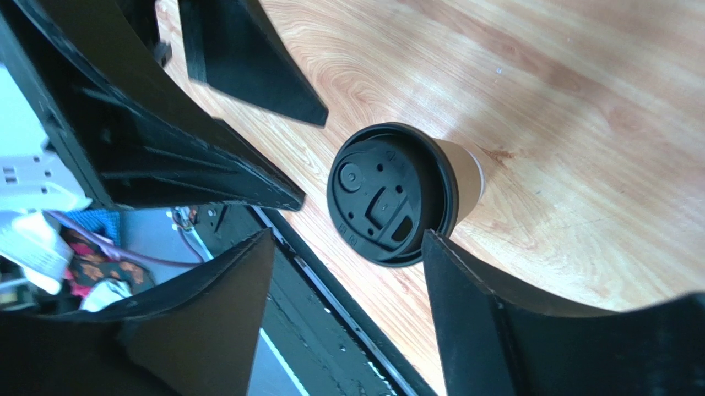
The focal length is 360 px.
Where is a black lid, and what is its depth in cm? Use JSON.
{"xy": [392, 187], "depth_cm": 19.9}
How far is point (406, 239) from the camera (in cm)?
19.7
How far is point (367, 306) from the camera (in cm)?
36.1
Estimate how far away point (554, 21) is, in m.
0.23
